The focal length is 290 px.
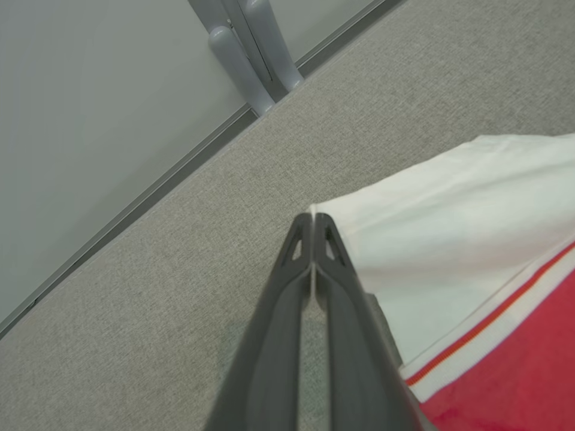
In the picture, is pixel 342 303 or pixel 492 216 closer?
pixel 342 303

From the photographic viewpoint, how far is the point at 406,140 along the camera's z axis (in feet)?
0.570

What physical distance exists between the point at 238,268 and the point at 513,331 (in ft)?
0.479

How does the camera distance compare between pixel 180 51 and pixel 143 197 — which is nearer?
pixel 180 51

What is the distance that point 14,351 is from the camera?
216 mm

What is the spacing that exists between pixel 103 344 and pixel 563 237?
26.9 centimetres

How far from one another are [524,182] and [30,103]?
480 mm

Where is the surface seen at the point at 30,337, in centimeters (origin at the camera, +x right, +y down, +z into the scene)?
(-18.6, 8.8, 21.5)

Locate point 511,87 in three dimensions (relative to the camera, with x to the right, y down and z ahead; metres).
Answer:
(0.137, -0.079, 0.166)

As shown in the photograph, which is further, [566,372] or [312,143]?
[312,143]

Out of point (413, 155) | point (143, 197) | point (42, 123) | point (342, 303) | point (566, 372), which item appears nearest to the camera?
point (342, 303)

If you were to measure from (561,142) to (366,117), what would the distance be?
0.107 m

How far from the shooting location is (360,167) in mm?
177

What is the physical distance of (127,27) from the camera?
340 mm

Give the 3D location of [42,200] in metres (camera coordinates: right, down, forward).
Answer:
(-0.375, -0.023, 0.458)

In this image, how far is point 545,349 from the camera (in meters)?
0.124

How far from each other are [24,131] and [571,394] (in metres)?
0.544

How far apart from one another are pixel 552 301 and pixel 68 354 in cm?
28.4

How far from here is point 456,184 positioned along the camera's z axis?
0.147 m

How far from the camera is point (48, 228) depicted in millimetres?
503

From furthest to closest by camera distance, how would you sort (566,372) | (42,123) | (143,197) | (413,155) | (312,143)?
(143,197), (42,123), (312,143), (413,155), (566,372)

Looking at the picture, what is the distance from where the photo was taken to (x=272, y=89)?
522mm

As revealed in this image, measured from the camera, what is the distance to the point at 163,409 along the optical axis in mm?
170
